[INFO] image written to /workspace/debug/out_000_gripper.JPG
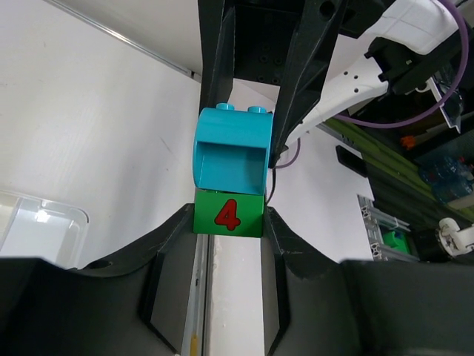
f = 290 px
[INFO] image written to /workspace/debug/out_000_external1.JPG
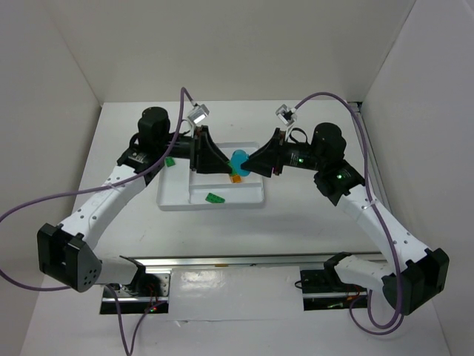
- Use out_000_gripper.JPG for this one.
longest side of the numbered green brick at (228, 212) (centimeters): 3
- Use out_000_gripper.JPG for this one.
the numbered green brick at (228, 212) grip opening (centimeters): 2
